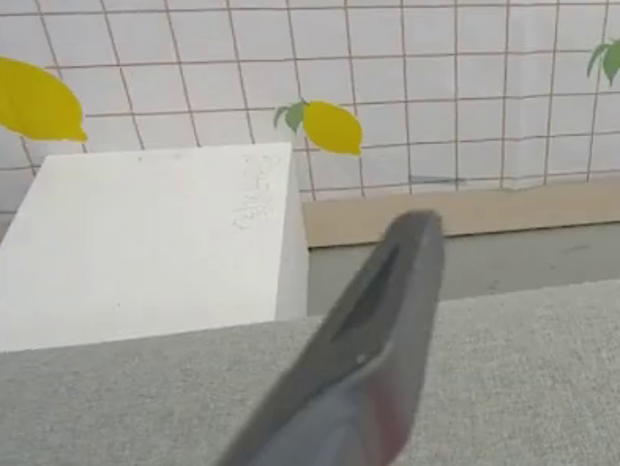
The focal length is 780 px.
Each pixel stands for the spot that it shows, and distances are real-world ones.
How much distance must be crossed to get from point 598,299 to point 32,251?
1.713 ft

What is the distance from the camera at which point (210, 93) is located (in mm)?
755

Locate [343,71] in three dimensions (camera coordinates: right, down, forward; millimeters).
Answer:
(29, -151, 735)

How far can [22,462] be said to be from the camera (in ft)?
0.901

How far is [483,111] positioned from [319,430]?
0.709 m

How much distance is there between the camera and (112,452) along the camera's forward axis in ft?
0.888

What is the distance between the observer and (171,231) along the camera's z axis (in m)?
0.703

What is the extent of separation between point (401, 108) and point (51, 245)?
1.035 feet

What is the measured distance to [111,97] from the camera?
76.1 cm

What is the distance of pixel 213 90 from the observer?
0.753 metres

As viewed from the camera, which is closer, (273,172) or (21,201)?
(273,172)

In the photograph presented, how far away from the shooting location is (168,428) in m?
0.276

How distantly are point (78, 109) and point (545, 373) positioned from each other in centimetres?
59.9

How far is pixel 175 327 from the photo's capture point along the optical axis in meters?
0.609

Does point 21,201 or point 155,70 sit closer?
point 155,70

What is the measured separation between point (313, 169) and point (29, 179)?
0.254 meters

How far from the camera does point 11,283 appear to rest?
0.680 m

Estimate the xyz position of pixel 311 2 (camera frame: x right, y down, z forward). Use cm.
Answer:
(0.0, -20.2, 69.3)

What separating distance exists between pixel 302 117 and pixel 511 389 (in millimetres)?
536

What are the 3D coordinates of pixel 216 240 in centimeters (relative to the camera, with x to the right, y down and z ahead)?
(-7.2, 0.5, 68.4)
